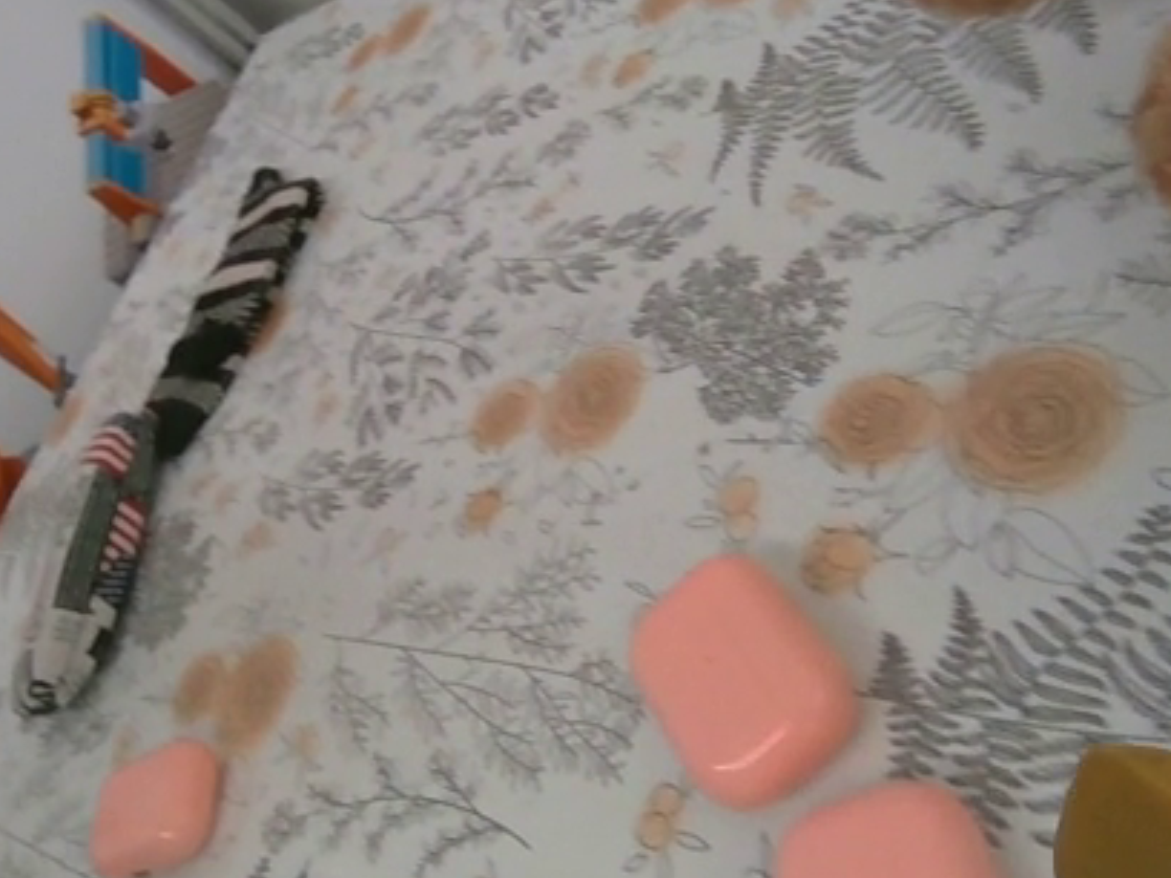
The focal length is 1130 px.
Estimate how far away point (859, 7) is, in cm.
38.4
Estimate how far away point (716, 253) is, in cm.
37.2
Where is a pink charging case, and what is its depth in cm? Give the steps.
Position in the image: (156, 807)
Endpoints: (156, 750), (156, 870)
Size in pixels = 870 - 750 = 120 px
Physical size ≈ 4.2 cm
Depth = focal length * physical size / size in pixels = 1130 * 4.2 / 120 = 39.5 cm
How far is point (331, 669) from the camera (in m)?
0.404
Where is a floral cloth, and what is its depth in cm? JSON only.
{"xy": [713, 248], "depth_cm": 37.5}
